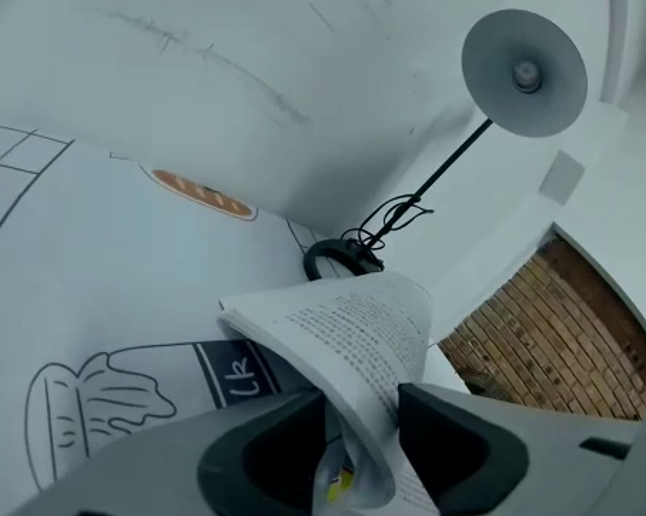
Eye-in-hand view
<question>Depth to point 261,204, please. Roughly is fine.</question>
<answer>The depth is 333 millimeters.</answer>
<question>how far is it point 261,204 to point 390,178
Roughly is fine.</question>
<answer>The distance is about 248 millimeters.</answer>
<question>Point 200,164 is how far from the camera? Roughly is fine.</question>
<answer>Close to 260 millimeters.</answer>
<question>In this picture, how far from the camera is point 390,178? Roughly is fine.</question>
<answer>Around 406 millimeters.</answer>
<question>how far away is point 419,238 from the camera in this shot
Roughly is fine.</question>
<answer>That's 595 millimeters.</answer>
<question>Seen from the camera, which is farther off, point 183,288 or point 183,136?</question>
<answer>That would be point 183,136.</answer>
